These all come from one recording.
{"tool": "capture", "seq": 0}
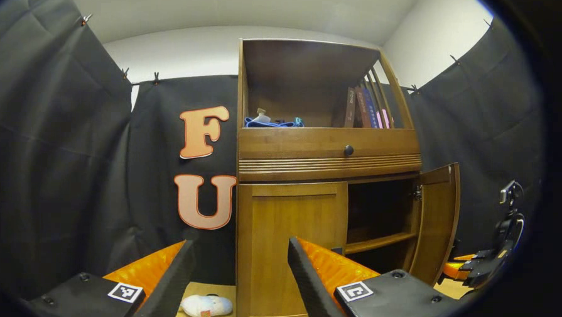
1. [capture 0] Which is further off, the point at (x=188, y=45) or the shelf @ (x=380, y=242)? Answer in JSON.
{"value": "point at (x=188, y=45)"}
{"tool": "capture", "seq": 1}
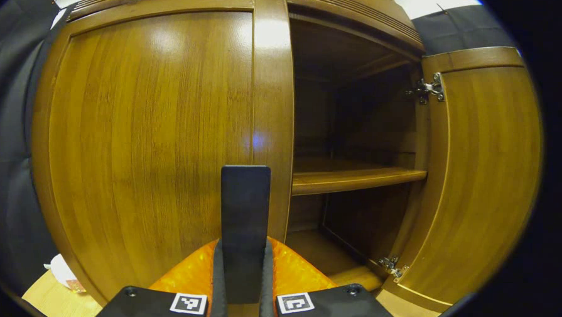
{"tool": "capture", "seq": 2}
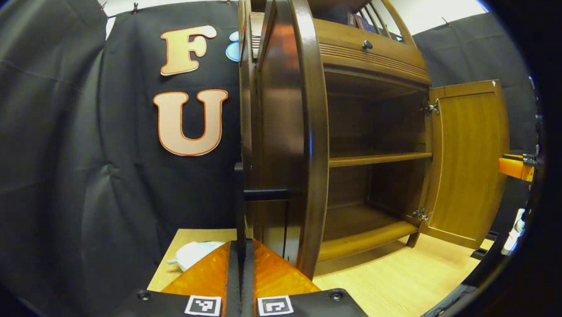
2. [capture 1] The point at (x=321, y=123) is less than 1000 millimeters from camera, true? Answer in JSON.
{"value": true}
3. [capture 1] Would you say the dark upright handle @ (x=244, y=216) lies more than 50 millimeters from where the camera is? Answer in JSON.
{"value": true}
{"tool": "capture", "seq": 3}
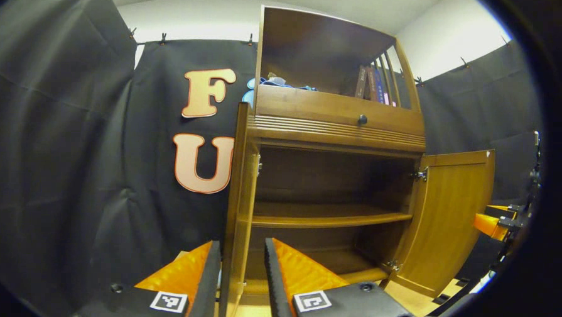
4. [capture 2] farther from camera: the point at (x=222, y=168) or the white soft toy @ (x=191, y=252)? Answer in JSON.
{"value": "point at (x=222, y=168)"}
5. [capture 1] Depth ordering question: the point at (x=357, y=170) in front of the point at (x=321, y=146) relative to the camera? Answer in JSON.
{"value": true}
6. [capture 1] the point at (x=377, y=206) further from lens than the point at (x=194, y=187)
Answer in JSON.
{"value": true}
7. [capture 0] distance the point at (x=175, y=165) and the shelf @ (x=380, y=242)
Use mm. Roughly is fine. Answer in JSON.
{"value_mm": 986}
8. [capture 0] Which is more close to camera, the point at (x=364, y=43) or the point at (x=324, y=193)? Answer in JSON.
{"value": "point at (x=324, y=193)"}
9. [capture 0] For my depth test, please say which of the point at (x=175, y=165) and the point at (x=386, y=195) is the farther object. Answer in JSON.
{"value": "point at (x=175, y=165)"}
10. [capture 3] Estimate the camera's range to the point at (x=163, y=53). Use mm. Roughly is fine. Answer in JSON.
{"value_mm": 917}
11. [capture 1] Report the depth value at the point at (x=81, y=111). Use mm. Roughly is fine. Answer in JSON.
{"value_mm": 114}
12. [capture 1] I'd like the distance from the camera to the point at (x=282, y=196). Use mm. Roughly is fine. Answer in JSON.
{"value_mm": 159}
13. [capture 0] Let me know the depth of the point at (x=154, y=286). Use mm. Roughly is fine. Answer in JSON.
{"value_mm": 71}
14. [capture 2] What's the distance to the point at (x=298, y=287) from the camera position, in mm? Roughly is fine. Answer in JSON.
{"value_mm": 79}
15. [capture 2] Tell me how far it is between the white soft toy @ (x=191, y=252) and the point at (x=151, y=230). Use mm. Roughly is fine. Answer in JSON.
{"value_mm": 519}
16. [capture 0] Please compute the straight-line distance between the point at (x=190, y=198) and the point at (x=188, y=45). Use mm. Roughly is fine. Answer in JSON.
{"value_mm": 2342}
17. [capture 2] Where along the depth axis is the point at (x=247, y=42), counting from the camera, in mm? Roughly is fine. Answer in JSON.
{"value_mm": 349}
